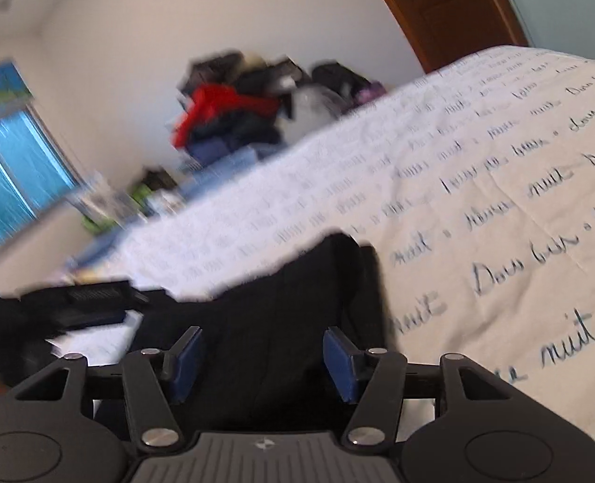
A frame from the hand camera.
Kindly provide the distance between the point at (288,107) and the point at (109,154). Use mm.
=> 1949 millimetres
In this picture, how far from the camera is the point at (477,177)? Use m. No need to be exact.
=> 0.32 metres
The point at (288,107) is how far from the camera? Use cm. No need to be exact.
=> 209 centimetres
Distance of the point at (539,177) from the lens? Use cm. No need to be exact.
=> 26 centimetres
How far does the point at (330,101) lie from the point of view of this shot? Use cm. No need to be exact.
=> 202 centimetres
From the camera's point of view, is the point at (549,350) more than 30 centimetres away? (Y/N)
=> N
